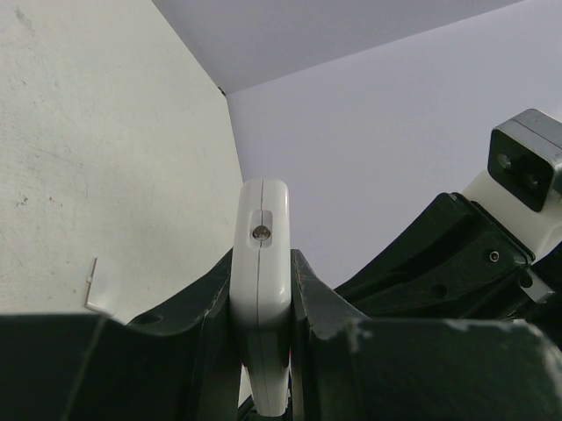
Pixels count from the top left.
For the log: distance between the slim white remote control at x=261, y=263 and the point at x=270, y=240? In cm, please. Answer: 0.8 cm
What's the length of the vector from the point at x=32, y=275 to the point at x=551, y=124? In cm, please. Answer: 33.9 cm
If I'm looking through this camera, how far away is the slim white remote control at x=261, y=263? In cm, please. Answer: 9.5 cm
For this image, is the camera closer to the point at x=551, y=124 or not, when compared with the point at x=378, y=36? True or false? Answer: true
